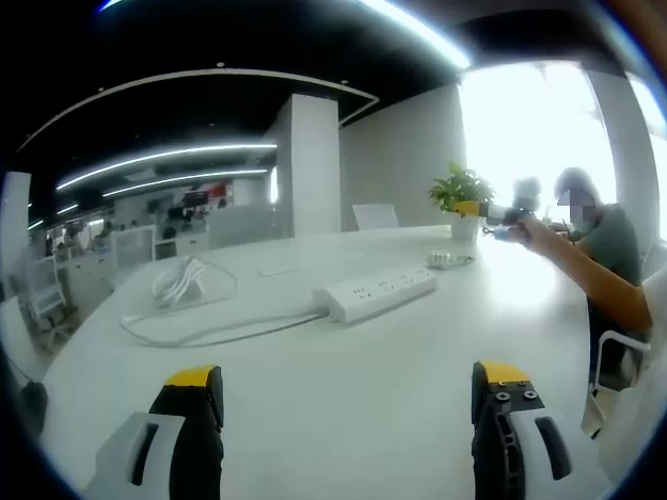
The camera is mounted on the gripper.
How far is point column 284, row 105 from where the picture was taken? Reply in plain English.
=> The z-distance from the camera to point column 284, row 105 is 9 ft.
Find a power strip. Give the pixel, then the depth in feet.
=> column 382, row 293, 1 ft
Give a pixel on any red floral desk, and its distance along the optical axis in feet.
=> I can't spot any red floral desk.
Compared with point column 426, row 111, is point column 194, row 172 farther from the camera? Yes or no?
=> yes
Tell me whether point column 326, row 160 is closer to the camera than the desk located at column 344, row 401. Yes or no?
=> no
